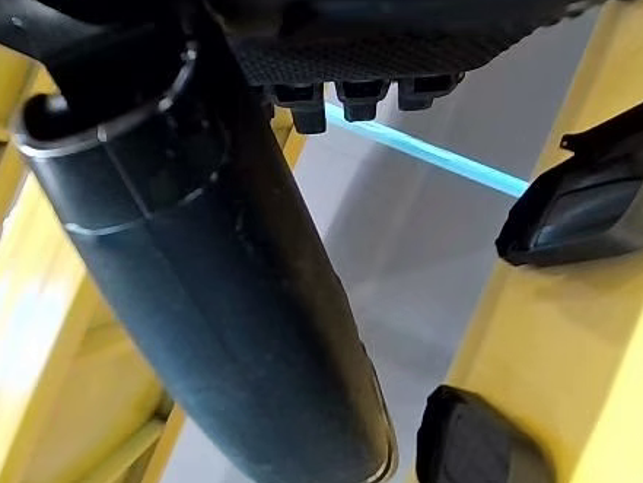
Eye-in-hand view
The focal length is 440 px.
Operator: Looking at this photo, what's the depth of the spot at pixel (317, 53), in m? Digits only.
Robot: 0.07
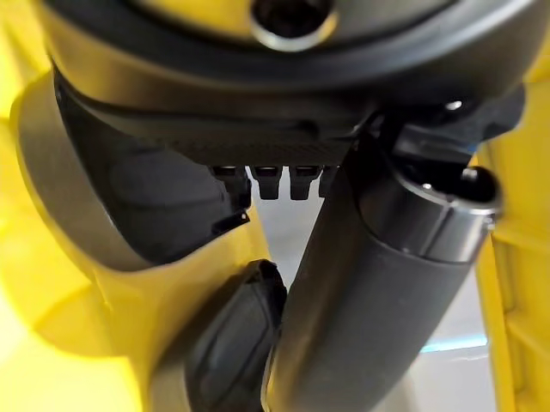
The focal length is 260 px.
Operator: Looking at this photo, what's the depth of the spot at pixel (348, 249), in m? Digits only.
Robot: 0.06
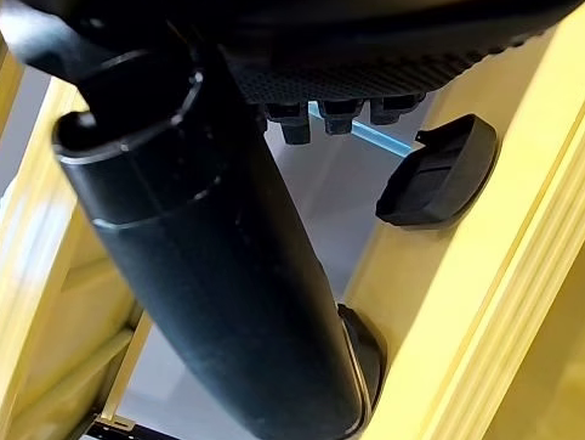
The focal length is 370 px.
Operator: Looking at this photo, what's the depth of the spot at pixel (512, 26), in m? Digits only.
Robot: 0.07
